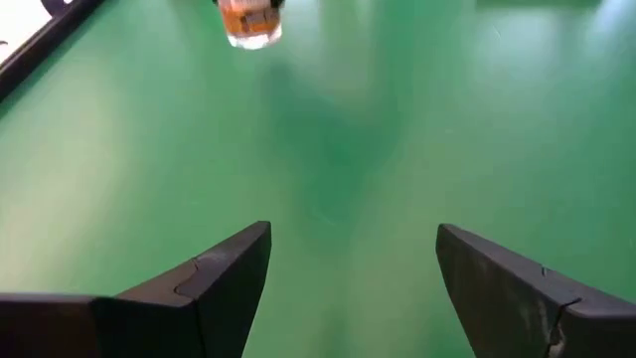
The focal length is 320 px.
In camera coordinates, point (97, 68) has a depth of 325 mm.
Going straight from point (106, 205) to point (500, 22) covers 309 mm.
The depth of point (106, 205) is 217 mm.
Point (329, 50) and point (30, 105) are 296 mm apart.
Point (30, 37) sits 364 mm from the camera.
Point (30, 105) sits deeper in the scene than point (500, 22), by 75 mm.
